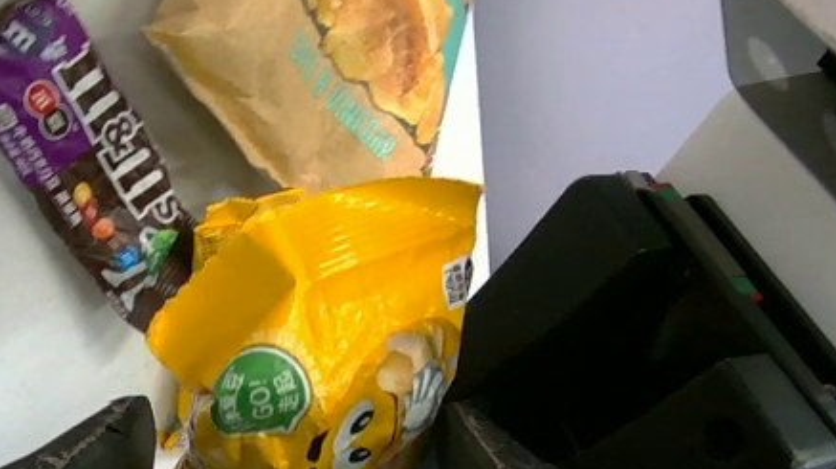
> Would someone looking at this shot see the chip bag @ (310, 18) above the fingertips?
Yes.
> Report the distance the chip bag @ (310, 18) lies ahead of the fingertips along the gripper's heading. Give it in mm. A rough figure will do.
213 mm.
